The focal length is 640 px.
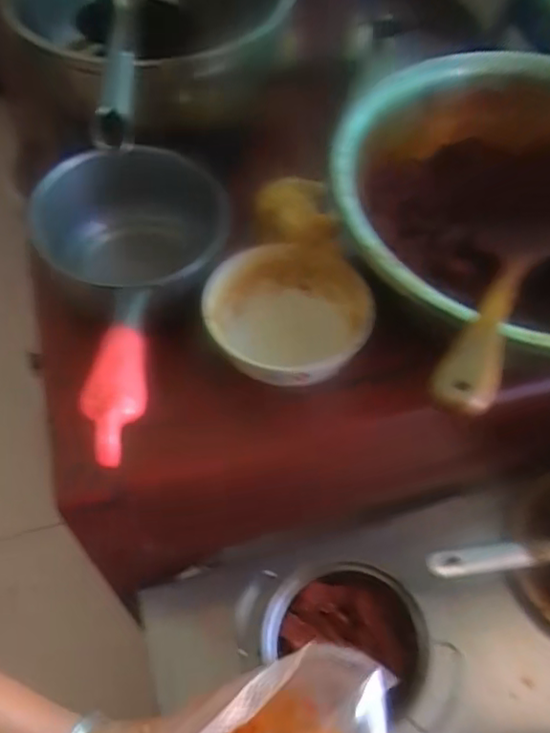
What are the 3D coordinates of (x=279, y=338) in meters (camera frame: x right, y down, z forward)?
(0.004, -0.024, 0.555)

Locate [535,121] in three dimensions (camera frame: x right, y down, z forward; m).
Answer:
(0.246, -0.231, 0.609)

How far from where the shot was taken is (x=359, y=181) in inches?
21.90

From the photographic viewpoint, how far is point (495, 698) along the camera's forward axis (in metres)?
0.638

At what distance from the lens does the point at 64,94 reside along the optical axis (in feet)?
2.015

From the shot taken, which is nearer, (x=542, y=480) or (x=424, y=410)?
(x=424, y=410)

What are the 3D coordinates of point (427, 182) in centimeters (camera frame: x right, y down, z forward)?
(15.4, -18.6, 65.1)

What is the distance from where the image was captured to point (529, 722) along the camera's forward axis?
63.8 cm

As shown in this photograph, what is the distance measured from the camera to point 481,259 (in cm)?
57.5

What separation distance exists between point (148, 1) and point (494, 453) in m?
0.550

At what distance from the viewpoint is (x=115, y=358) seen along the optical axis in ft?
1.266

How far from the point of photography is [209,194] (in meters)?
0.616

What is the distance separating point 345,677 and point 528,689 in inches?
21.35

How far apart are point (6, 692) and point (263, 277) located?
361mm

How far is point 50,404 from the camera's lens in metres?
0.551

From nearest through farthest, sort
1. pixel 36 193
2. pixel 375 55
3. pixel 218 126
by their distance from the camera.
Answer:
pixel 36 193, pixel 218 126, pixel 375 55

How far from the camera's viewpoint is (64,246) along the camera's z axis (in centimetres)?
57.1

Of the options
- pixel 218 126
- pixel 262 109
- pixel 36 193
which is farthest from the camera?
pixel 262 109

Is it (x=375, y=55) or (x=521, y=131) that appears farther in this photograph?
(x=375, y=55)

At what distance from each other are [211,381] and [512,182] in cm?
35.9

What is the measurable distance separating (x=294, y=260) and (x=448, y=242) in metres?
0.164

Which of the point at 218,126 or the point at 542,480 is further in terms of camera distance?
the point at 542,480

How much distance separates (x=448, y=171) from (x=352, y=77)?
7.92 inches
